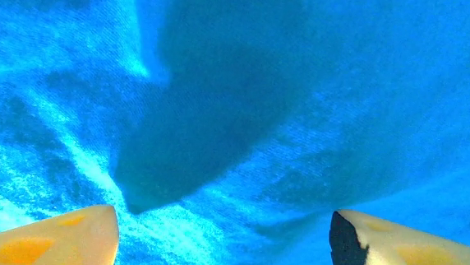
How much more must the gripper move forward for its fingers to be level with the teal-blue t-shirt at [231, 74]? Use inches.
0.4

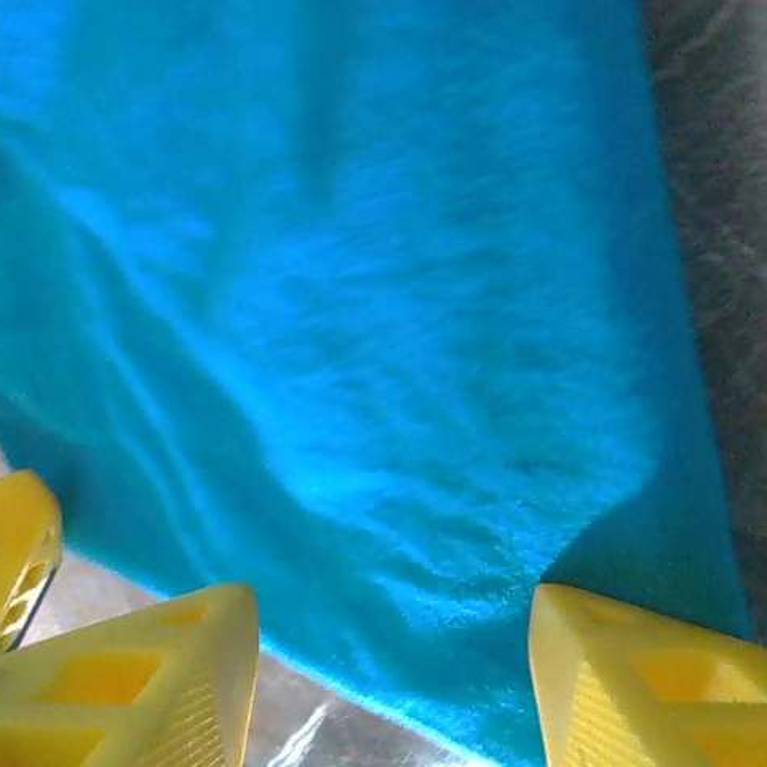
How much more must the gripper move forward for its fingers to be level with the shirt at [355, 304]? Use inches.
0.7

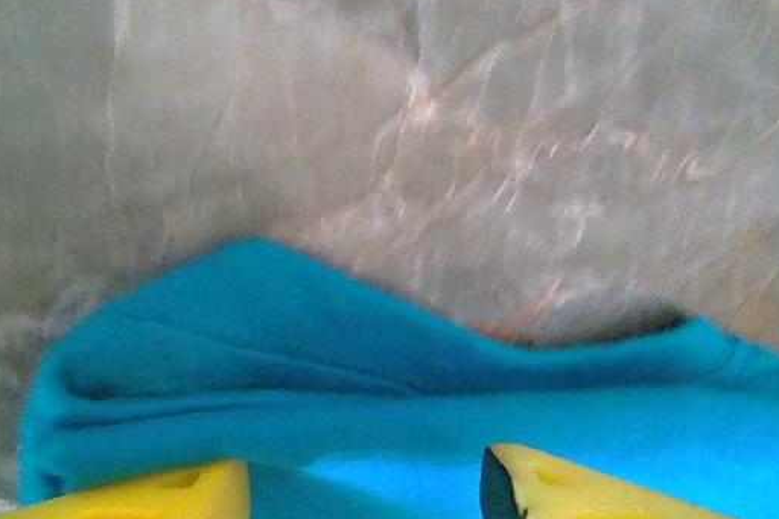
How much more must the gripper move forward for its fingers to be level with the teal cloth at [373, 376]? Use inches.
0.8

